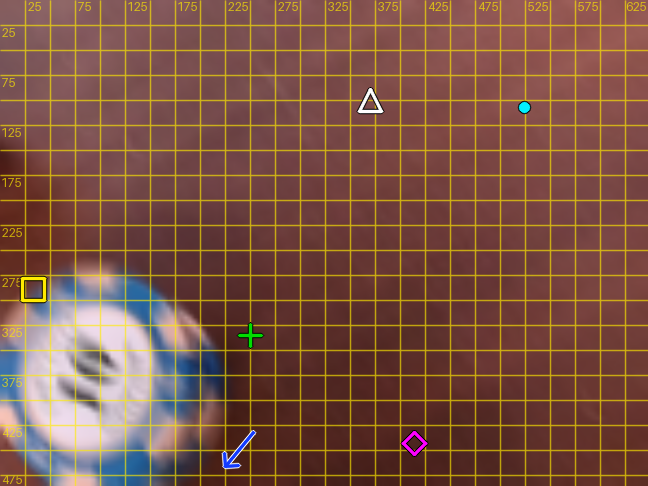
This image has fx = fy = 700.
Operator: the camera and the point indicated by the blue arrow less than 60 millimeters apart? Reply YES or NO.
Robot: NO
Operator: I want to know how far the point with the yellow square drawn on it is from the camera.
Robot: Roughly 147 millimeters
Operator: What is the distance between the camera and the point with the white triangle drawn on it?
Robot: Roughly 152 millimeters
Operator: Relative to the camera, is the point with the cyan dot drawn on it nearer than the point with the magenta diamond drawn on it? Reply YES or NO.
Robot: NO
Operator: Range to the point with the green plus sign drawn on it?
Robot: Roughly 137 millimeters
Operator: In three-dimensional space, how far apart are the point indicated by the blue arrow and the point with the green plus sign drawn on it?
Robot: Roughly 26 millimeters
